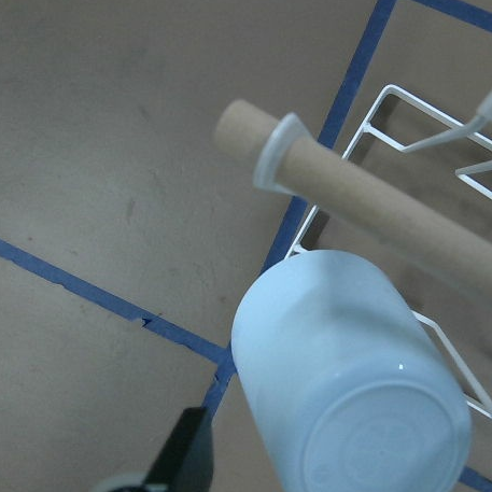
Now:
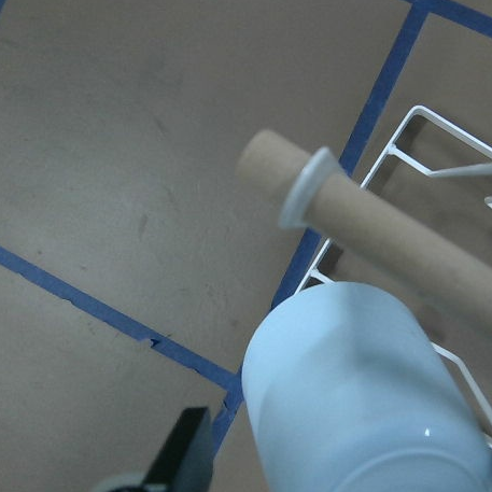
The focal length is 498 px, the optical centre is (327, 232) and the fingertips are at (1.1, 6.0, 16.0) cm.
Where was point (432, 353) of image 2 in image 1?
[404, 307]
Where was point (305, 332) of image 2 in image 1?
[287, 292]
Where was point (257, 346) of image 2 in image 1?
[244, 310]
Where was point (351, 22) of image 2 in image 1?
[325, 6]
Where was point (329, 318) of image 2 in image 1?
[308, 279]
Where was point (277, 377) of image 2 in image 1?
[262, 334]
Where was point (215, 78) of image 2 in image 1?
[196, 63]
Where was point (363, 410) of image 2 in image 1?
[339, 352]
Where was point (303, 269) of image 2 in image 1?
[286, 245]
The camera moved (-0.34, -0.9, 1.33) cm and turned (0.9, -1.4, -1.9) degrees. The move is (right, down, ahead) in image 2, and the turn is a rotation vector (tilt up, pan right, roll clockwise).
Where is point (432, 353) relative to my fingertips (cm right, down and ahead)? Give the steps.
Match in image 1: (404, 307)
Lens distortion: small
Corrected for the turn = (404, 307) rotated by (-0.9, 1.4, 1.9) degrees = (414, 318)
Parallax in y = 318 − 353 = -35 px
Pixels from centre = 318 − 232 = 86 px
Depth = (focal length × move down − pixels from centre × move ahead) ÷ parallax = (498 × (-0.9) − 86 × 1.33) ÷ (-35) = (-448.2 − 114.38) ÷ (-35) = -562.58 ÷ (-35) = 16.1 cm
Right of the camera = (x − centre x) × depth ÷ focal length = (432 − 327) × 16.1 ÷ 498 = 3.4 cm
Down from the camera = (y − centre y) × depth ÷ focal length = (353 − 232) × 16.1 ÷ 498 = 3.9 cm
From the fingertips = (right, down, depth) − fingertips = (3.4, 3.9, 16.1) − (1.1, 6.0, 16.0) = (2.3, -2.1, 0.1) cm
Between the fingers? no
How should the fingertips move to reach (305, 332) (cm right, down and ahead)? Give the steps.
Match in image 1: (287, 292)
Lens distortion: small
Corrected for the turn = (287, 292) rotated by (-0.9, 1.4, 1.9) degrees = (297, 299)
Parallax in y = 299 − 332 = -33 px
Pixels from centre = 299 − 232 = 67 px
Depth = (focal length × move down − pixels from centre × move ahead) ÷ parallax = (498 × (-0.9) − 67 × 1.33) ÷ (-33) = (-448.2 − 89.11) ÷ (-33) = -537.31 ÷ (-33) = 16.3 cm
Right of the camera = (x − centre x) × depth ÷ focal length = (305 − 327) × 16.3 ÷ 498 = -0.7 cm
Down from the camera = (y − centre y) × depth ÷ focal length = (332 − 232) × 16.3 ÷ 498 = 3.3 cm
From the fingertips = (right, down, depth) − fingertips = (-0.7, 3.3, 16.3) − (1.1, 6.0, 16.0) = (-1.8, -2.7, 0.3) cm
Between the fingers? no
